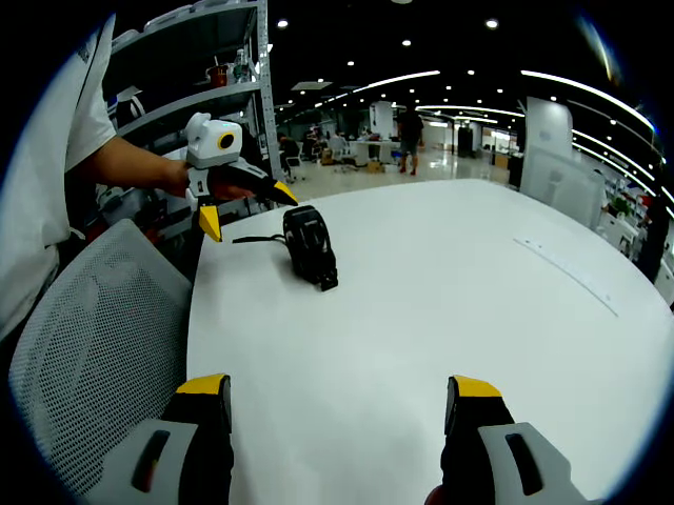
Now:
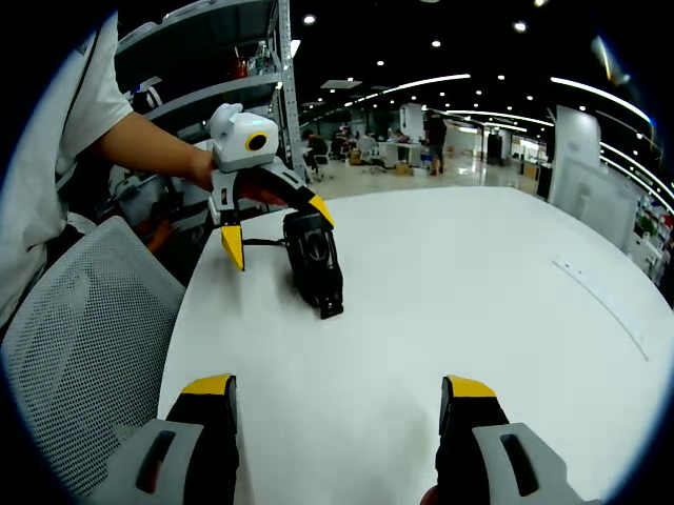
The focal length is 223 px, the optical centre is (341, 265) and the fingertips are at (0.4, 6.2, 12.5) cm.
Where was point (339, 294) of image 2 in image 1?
[334, 271]
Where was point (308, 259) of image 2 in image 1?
[308, 243]
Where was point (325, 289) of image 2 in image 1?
[324, 268]
